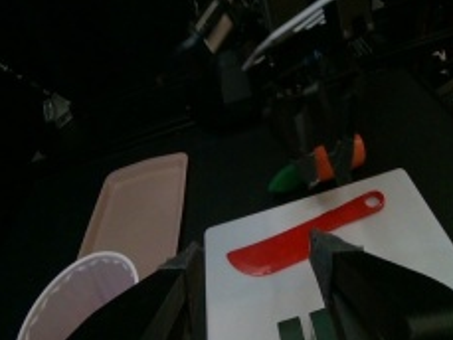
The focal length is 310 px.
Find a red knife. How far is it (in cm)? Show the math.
Position in the image: (293, 242)
Endpoints: (238, 268), (385, 205)
Span in the image = √((385 - 238)² + (268 - 205)²) = 160 px
Actual span ≈ 17.1 cm
Distance from the camera = focal length · actual span / span in the image = 310 · 17.1 / 160 = 33.1 cm
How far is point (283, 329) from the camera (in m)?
0.251
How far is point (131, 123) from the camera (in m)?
0.578
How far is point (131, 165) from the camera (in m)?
0.499
